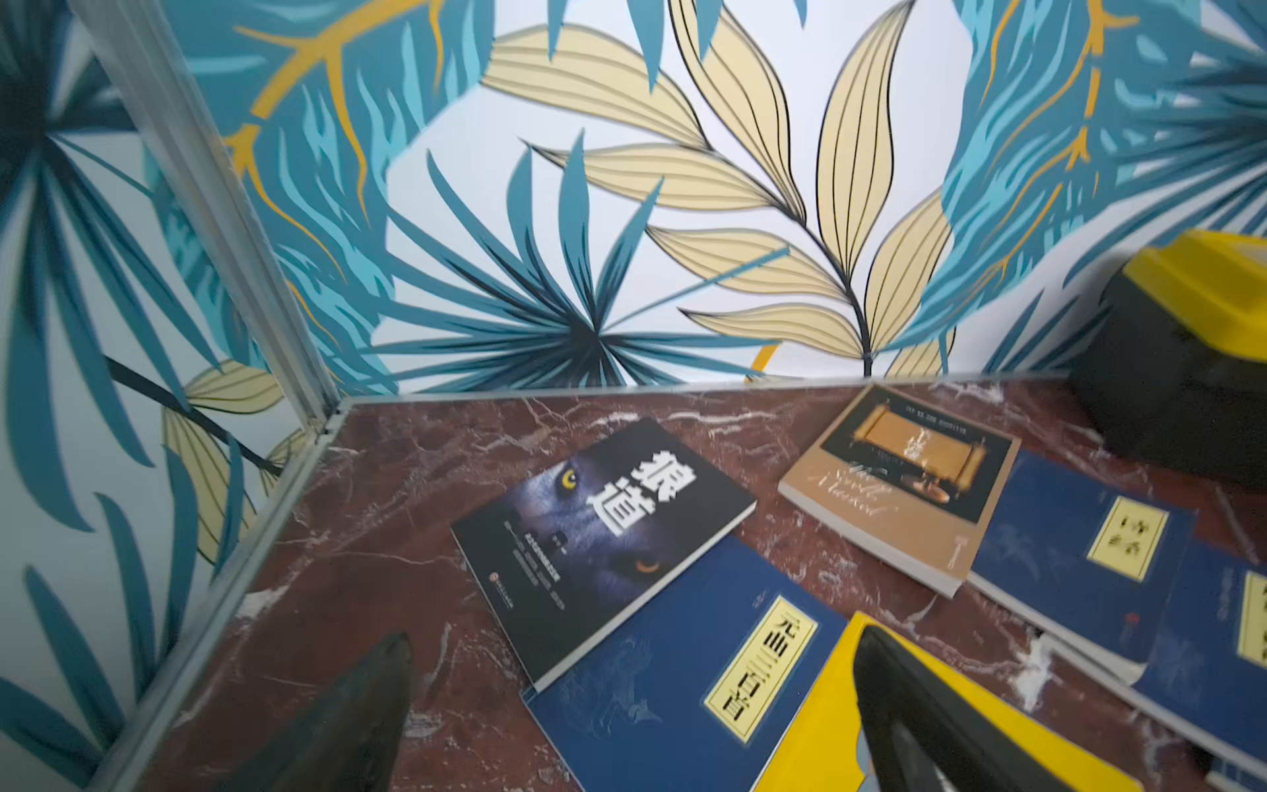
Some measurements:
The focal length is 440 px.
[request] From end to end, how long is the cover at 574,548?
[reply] Looks like 20.7 cm.
